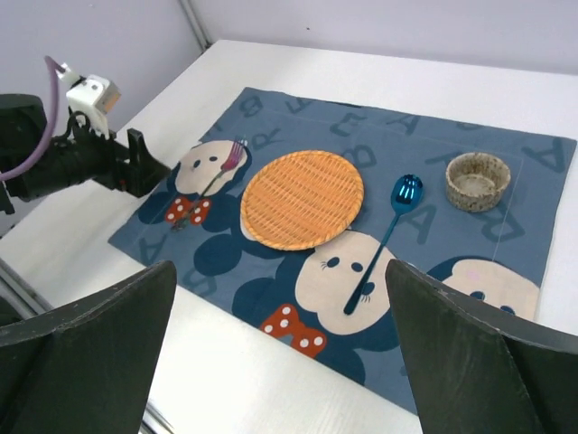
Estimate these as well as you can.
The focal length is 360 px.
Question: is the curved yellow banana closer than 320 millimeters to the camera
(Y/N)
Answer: I'd need a view that shows the curved yellow banana, and this one doesn't.

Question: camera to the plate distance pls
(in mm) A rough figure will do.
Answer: About 523 millimeters

